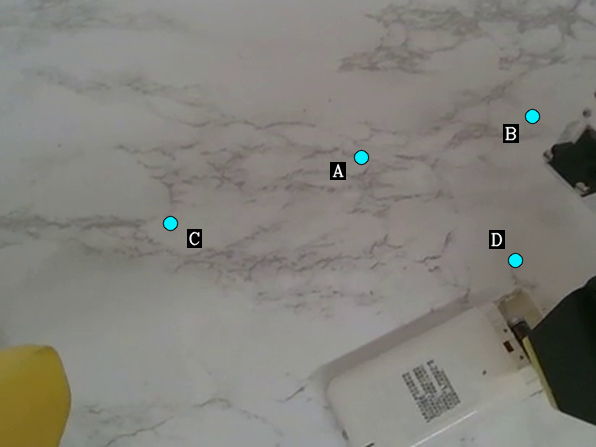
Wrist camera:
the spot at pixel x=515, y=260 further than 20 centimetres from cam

Yep.

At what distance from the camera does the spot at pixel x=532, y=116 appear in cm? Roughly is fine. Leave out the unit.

37

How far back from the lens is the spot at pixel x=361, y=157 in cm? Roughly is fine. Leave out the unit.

35

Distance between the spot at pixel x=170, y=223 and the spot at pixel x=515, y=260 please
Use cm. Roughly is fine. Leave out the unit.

20

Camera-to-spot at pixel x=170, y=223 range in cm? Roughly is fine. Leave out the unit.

33

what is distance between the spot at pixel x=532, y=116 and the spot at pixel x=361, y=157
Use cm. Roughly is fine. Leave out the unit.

13

